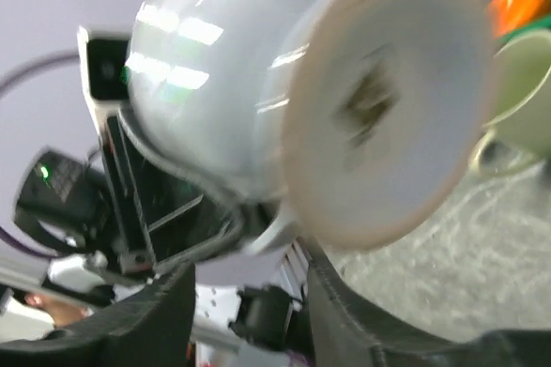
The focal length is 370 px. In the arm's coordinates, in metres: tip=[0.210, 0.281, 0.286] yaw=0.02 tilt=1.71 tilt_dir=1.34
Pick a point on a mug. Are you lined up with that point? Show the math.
Mug: at (238, 102)
Where the gripper would land if lowered straight down: right of the image
Gap right in the image ≈ 0.058 m (measured in the arm's xy plane; from this camera angle, the point appears left of the landing spot)
Gap up in the image ≈ -0.004 m
Image right, in the arm's axes = (cos(yaw), sin(yaw)) = (cos(0.02), sin(0.02)) = (1.000, 0.020)
Image up, in the arm's axes = (-sin(yaw), cos(yaw)) = (-0.020, 1.000)
Move = gap right × image right + gap up × image up = 0.058 × (1.000, 0.020) + (-0.004) × (-0.020, 1.000) = (0.058, -0.003) m
Goal = tip + move = (0.210, 0.281) + (0.058, -0.003) = (0.268, 0.278) m
Length of the move = √(0.058² + (-0.003)²) = 0.058 m
Lined up (within 0.02 m)? 0.058 ≥ 0.02, so no
